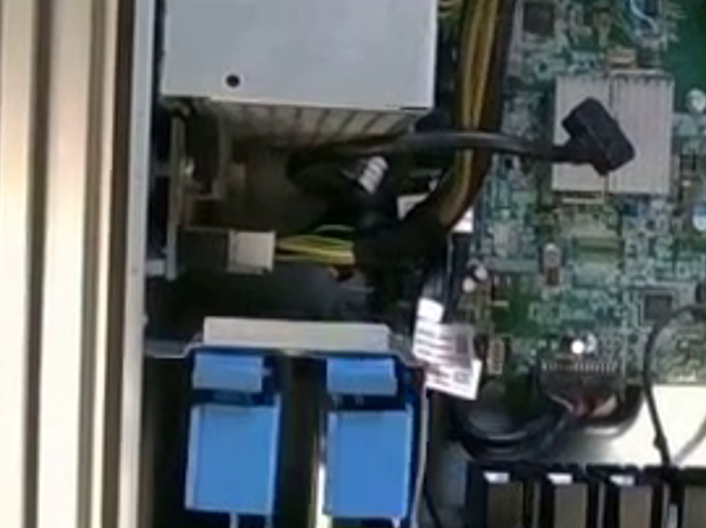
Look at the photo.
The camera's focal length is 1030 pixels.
Quick one: depth of the point at <526, 503> (inches)? Return JSON.

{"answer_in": 12.6}

What's the distance from my viewpoint to the point at <139, 524> (inches)? Return JSON.

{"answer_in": 9.4}

The point at <380, 252> further away than the point at <398, 24>? Return JSON.

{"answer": true}

